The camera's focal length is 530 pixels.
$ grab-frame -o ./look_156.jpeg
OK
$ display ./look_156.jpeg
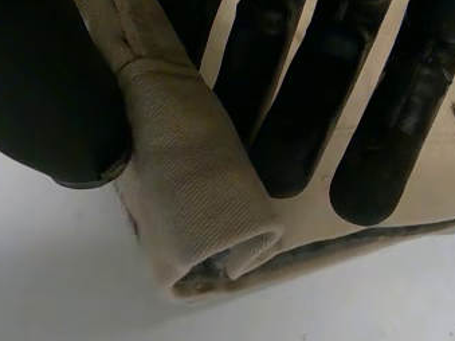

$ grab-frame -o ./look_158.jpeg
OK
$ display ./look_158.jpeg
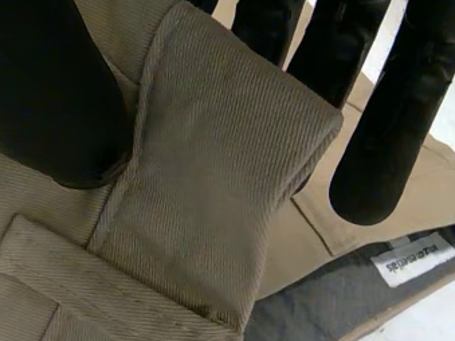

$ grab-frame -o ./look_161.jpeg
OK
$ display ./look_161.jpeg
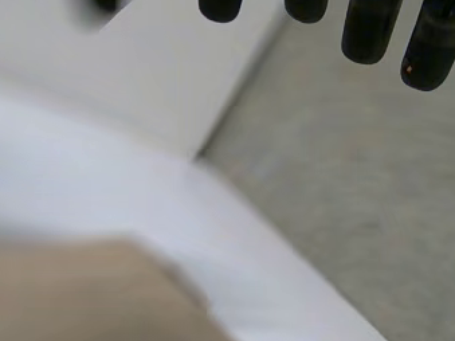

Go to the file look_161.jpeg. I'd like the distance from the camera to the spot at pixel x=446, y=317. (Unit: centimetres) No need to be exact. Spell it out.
sixty-three centimetres
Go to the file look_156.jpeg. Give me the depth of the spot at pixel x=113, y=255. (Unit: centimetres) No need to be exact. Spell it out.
eighteen centimetres
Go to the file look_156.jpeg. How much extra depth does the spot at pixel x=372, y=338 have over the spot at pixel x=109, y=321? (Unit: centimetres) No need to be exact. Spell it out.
four centimetres
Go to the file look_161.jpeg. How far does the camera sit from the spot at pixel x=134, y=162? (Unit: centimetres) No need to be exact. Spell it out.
seventy-four centimetres
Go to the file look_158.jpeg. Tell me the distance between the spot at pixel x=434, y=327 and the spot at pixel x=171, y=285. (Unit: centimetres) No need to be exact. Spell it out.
eighteen centimetres
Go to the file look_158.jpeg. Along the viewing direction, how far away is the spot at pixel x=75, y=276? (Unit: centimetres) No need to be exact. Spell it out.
twelve centimetres
